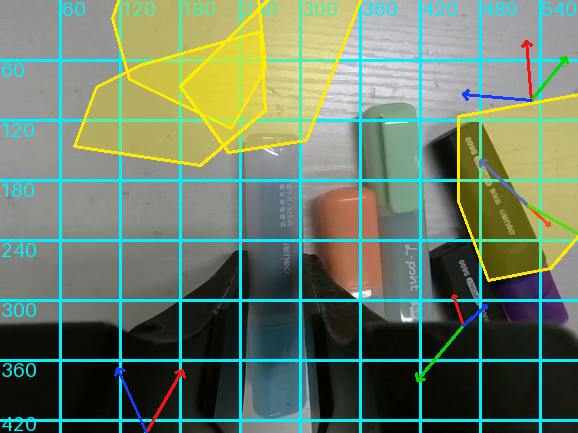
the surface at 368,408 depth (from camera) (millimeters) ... 42
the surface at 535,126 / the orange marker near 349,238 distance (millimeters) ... 107
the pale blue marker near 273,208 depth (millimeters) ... 136
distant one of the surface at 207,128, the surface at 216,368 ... surface at 207,128
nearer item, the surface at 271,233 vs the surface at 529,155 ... surface at 271,233
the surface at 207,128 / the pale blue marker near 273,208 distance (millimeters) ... 44
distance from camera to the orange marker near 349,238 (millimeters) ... 145
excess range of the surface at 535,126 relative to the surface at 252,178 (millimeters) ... 30
